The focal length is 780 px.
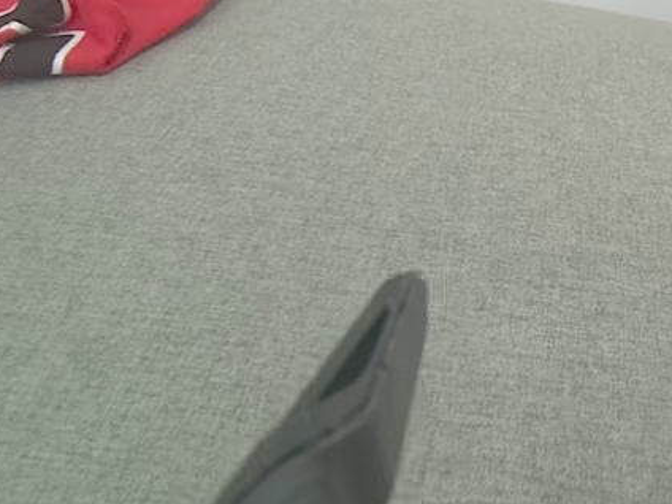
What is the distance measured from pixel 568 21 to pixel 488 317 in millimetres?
241

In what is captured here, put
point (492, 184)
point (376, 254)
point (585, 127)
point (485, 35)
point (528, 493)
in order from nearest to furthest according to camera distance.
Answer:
point (528, 493), point (376, 254), point (492, 184), point (585, 127), point (485, 35)

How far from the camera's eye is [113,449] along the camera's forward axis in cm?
19.6

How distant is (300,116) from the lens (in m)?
0.30

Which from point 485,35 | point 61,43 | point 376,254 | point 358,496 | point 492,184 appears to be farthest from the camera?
point 485,35

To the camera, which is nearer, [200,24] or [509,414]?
[509,414]

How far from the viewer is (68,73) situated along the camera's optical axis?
324 mm

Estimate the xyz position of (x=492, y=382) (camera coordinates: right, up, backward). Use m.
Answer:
(0.040, -0.035, -0.199)

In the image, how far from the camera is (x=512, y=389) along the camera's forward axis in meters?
0.20

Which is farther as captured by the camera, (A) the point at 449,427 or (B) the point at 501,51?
(B) the point at 501,51

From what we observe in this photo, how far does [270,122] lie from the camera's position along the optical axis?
0.969 ft

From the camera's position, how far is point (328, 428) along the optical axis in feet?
0.27

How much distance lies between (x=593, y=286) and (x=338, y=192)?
89 mm

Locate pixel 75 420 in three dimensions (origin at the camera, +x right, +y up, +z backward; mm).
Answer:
(-59, -40, -203)

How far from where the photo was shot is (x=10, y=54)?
0.32 meters

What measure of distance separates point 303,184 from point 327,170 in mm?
11

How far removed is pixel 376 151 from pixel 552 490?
14.4 cm

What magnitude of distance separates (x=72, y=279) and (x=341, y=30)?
0.18 m

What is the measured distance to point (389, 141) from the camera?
28.4 cm

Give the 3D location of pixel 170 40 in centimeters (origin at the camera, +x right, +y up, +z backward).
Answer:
(-6.6, 8.8, -35.2)

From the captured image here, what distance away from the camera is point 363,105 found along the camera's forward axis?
0.30m

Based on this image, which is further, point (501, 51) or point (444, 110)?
point (501, 51)

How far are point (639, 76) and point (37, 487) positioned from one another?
0.28 metres
